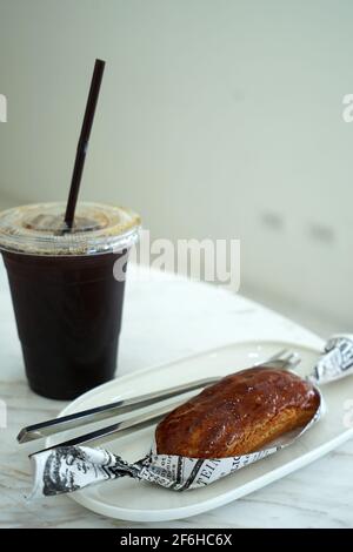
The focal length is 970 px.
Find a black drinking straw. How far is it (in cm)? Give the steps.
Position in the image: (84, 143)
Edge pixels: (67, 228), (100, 60)
Span in the image = √((100 − 67)² + (228 − 60)²) = 171 px
Physical span ≈ 11.8 cm
Depth = focal length × physical span ÷ span in the image = 970 × 11.8 ÷ 171 = 66.9 cm
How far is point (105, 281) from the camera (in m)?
0.687
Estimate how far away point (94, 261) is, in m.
0.670
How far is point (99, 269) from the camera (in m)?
0.678
